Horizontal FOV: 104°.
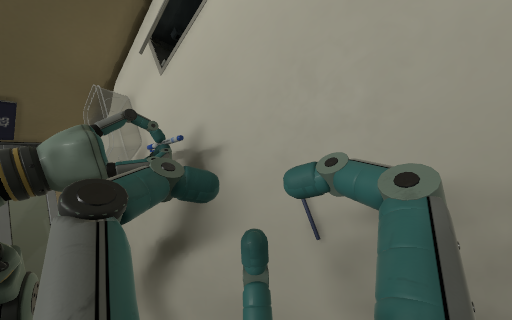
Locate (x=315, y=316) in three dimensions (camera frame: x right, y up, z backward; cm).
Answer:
(7.5, -19.6, -25.1)

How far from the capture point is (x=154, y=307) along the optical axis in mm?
503

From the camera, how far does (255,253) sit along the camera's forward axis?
0.125 meters

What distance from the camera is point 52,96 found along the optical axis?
579 millimetres

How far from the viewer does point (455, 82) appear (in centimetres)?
17.0

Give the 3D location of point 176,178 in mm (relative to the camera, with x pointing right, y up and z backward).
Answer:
(-38, -9, -95)

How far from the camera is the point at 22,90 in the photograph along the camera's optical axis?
0.530 m

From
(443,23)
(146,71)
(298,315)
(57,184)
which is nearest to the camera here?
(443,23)

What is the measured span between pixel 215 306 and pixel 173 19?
23.92 inches

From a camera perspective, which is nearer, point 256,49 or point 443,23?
point 443,23

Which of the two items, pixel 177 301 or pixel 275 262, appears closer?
pixel 275 262

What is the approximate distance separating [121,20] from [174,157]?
1.208 ft

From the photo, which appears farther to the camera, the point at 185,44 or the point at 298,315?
the point at 185,44

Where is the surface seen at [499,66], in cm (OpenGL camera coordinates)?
(18.8, 7.2, -15.5)

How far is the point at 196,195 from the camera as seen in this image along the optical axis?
0.103 metres

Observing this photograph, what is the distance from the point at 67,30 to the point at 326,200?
0.654 m

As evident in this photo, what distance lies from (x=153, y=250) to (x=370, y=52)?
57.7 cm

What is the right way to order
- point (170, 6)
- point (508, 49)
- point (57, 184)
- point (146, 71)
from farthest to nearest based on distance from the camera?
1. point (146, 71)
2. point (170, 6)
3. point (57, 184)
4. point (508, 49)

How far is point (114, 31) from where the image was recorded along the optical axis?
49.8 centimetres

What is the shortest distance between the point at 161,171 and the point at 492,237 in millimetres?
249

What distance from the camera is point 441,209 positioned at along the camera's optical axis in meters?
0.056

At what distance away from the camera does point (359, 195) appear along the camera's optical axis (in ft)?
0.266

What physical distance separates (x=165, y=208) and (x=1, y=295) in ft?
0.811
